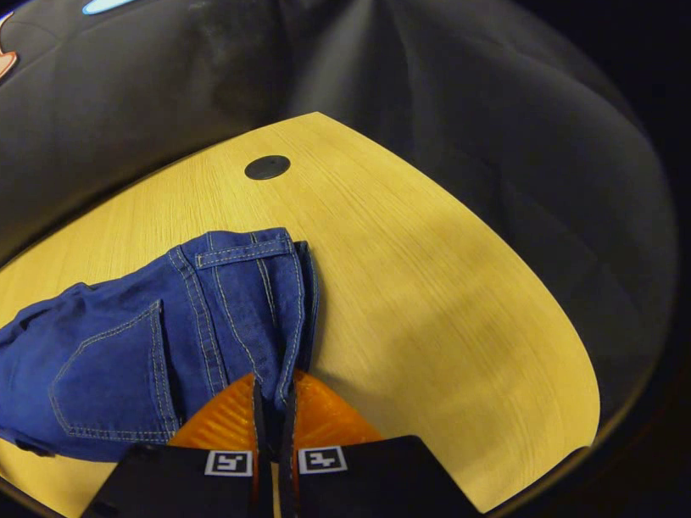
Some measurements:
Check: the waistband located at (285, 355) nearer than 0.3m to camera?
yep
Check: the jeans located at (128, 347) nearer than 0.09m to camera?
nope
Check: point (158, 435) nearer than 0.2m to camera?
yep
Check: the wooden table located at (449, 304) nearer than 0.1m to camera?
nope
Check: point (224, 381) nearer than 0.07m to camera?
nope
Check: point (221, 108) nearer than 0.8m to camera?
yep
